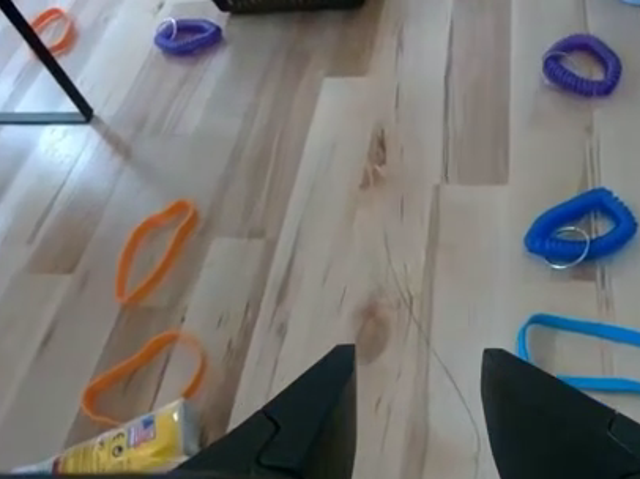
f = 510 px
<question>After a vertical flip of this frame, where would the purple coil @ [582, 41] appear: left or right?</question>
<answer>Right.</answer>
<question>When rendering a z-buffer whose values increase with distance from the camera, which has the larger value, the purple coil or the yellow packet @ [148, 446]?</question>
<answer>The purple coil.</answer>
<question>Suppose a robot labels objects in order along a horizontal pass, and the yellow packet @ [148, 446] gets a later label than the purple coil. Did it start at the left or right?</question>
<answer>Right.</answer>
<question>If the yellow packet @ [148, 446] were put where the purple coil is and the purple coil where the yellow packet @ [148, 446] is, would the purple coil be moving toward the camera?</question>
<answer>Yes.</answer>
